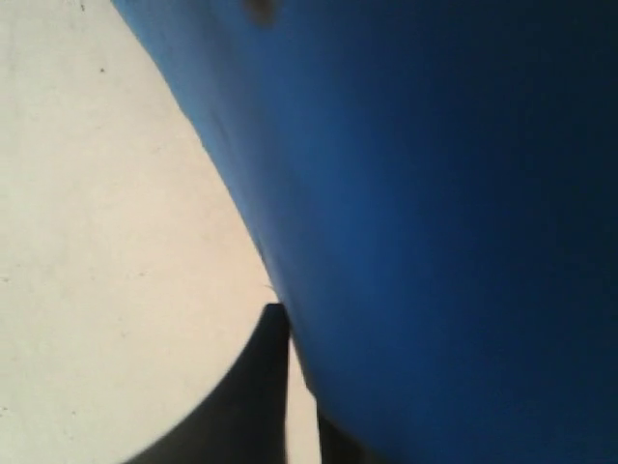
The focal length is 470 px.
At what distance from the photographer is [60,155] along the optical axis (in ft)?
0.727

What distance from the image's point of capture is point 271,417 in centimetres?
7.1

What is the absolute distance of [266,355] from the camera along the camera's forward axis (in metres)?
0.090

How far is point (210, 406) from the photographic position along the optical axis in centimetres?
7.4

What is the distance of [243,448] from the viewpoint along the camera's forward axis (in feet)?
0.202

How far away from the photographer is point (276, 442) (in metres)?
0.065

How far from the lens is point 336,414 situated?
0.071m

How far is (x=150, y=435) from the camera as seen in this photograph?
22.5cm
